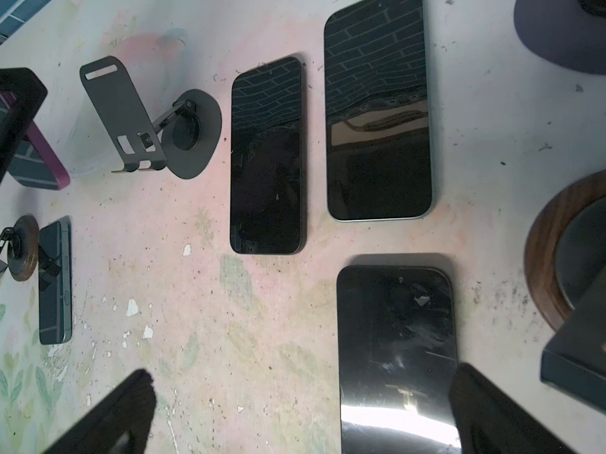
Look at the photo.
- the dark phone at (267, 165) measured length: 6 inches.
